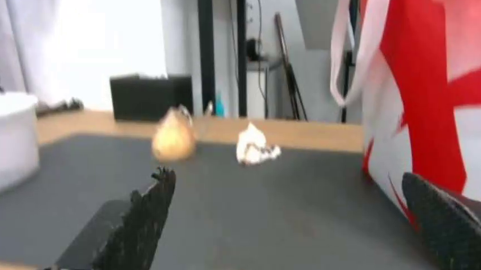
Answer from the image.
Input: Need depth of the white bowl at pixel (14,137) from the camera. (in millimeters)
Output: about 419 millimetres
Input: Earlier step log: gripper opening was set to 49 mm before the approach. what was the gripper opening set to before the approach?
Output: 49 mm
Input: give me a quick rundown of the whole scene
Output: A table with a dark mat holds a brownish onion-like object, a crumpled white item and a black box near the back. A white round container sits at the left edge and a red-and-white bag stands on the right. Dark gripper fingers show at the bottom corners, with a bright, blurry room behind.
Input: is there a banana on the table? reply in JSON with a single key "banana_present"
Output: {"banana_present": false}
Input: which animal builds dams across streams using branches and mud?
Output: the beaver
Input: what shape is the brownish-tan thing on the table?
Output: It's rounded at the bottom and narrows to a point at the top.
